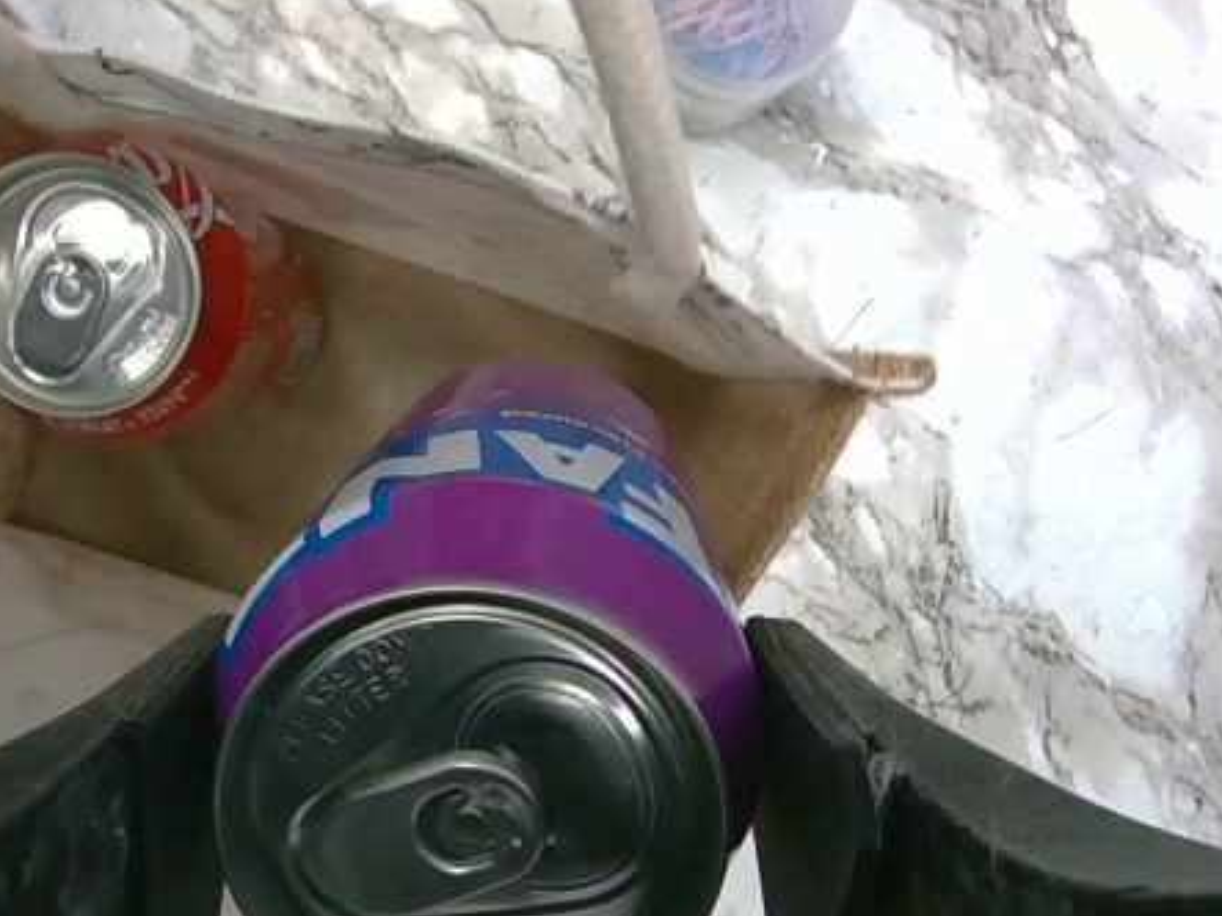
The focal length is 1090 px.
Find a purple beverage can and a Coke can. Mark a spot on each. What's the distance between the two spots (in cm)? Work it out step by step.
Purple beverage can: pixel (484, 793), depth ≈ 10.8 cm
Coke can: pixel (117, 304), depth ≈ 21.4 cm
Offset across the image ≈ 10.4 cm
Depth offset = 21.4 − 10.8 = 10.6 cm
Straight-line distance = √(offset across the image² + depth offset²) = √(10.4² + 10.6²) = 14.8 cm
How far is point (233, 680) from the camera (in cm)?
11.5
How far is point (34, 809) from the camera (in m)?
0.082
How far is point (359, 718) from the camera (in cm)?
10.9
